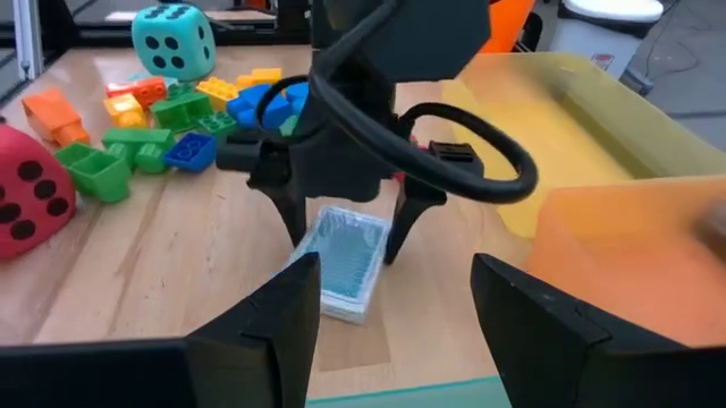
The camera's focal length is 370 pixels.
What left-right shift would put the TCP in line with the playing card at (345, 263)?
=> 2.7 cm to the left
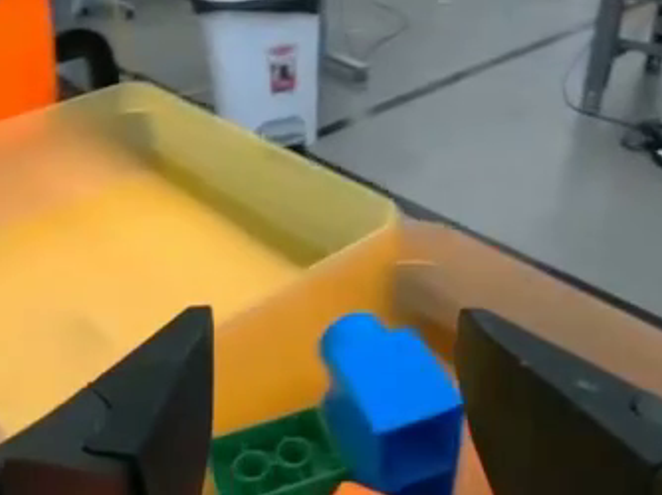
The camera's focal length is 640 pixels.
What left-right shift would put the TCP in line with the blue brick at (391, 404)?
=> 2.4 cm to the right
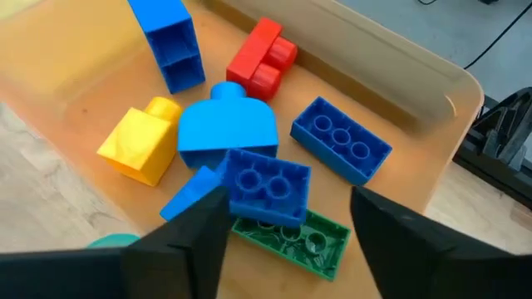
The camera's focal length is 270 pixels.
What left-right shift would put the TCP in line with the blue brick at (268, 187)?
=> 1.0 cm to the left
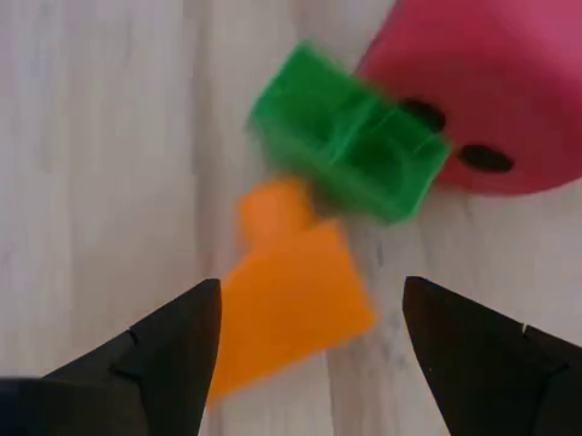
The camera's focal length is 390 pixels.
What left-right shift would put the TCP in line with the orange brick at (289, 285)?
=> 0.6 cm to the left
